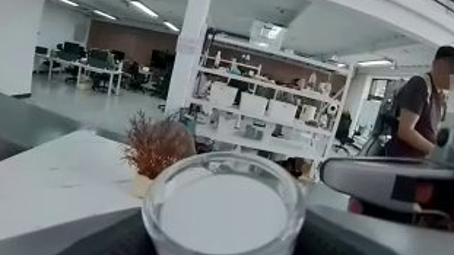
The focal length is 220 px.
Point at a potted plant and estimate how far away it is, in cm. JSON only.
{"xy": [158, 143], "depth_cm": 60.6}
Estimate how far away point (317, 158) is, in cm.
275.1
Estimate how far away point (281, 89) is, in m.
2.612
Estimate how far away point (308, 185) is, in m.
2.672
